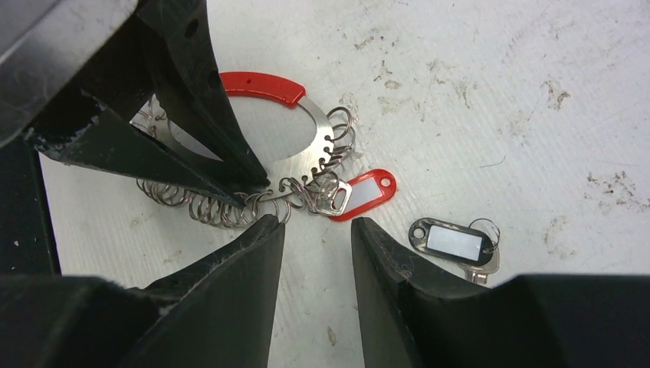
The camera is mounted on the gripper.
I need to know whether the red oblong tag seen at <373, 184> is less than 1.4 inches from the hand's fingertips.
No.
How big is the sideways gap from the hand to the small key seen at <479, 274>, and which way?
Right by 3.7 inches.
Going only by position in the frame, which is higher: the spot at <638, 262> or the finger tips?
The finger tips.
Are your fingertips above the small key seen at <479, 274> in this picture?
Yes.
